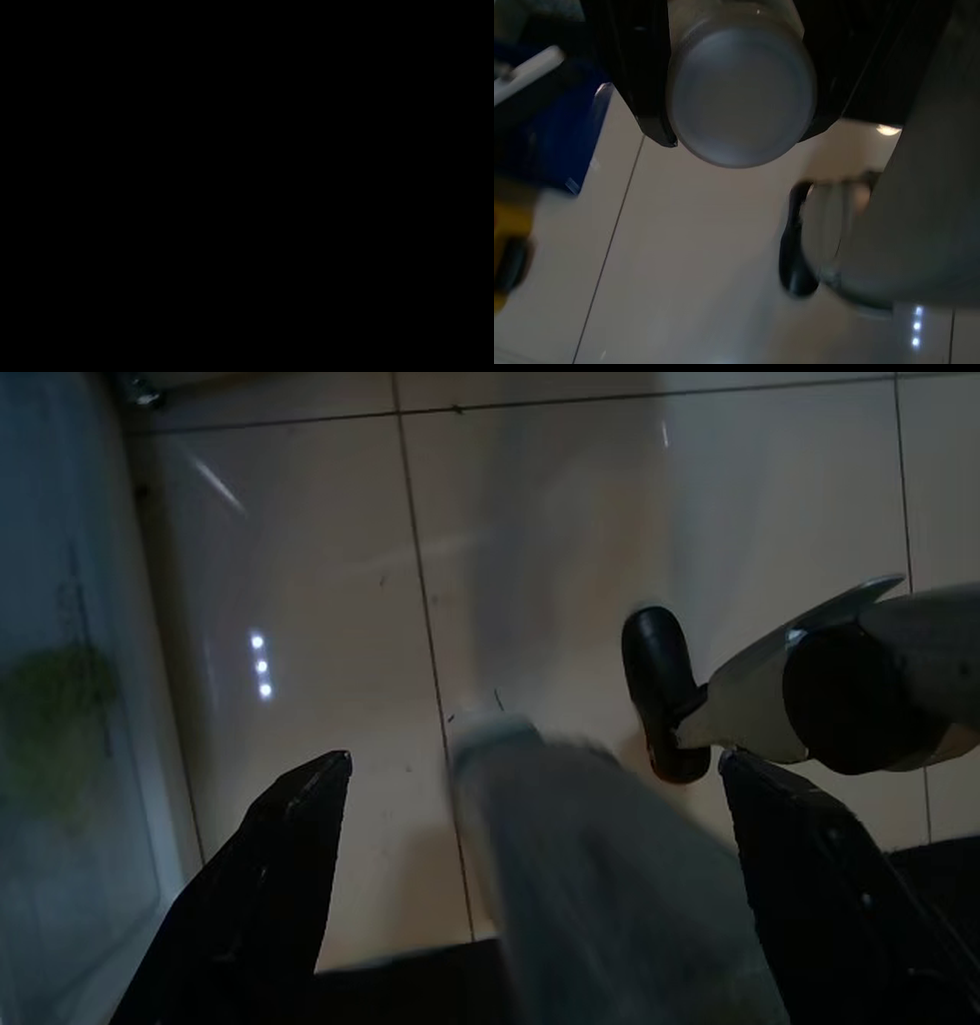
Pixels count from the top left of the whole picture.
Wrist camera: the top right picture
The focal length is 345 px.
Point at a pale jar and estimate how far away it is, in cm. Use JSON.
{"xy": [740, 95], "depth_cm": 7.7}
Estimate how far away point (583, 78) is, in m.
0.63
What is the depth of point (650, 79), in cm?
7.3
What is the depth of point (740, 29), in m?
0.07
